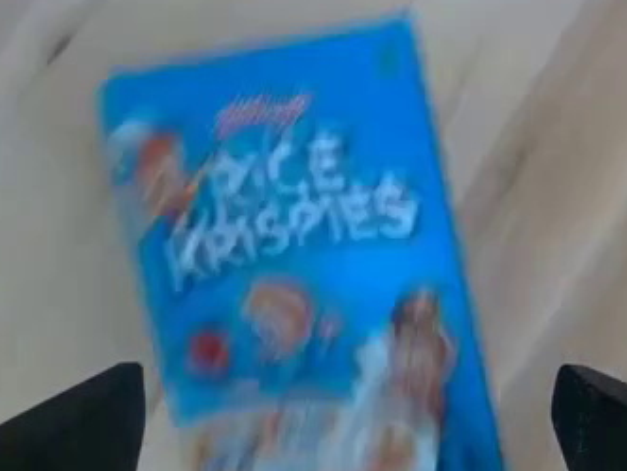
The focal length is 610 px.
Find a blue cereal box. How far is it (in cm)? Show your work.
Position in the image: (274, 157)
Endpoints: (155, 339), (461, 274)
Apparent size = sqrt((461 - 155)^2 + (339 - 274)^2) = 313 px
True size ≈ 7.4 cm
Distance from the camera = focal length * true size / apparent size = 610 * 7.4 / 313 = 14.4 cm
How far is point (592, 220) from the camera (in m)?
0.193
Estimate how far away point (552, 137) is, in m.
0.191
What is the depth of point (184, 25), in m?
0.180
